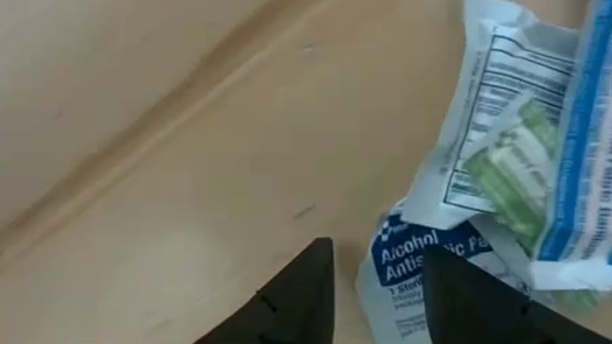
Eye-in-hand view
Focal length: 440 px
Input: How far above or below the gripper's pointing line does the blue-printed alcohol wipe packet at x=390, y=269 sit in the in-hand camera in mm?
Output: down 5
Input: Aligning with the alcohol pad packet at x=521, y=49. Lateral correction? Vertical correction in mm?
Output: right 29; up 50
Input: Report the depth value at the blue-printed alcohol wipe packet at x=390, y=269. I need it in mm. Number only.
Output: 115
